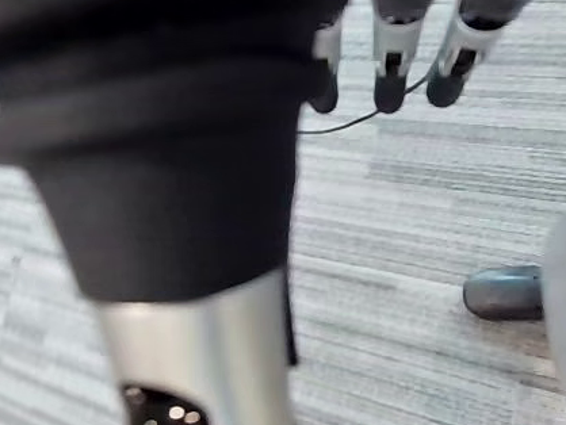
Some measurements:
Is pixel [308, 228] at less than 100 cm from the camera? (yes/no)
yes
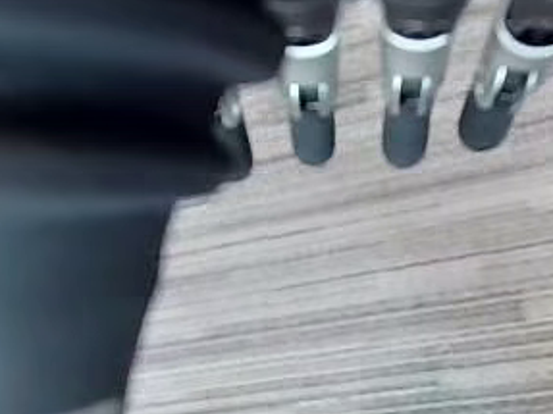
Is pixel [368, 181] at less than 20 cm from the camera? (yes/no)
no
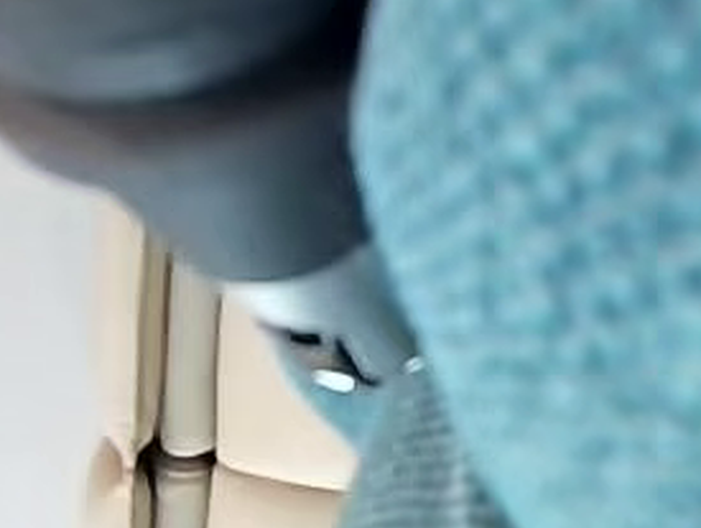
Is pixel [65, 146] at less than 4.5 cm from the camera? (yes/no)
no
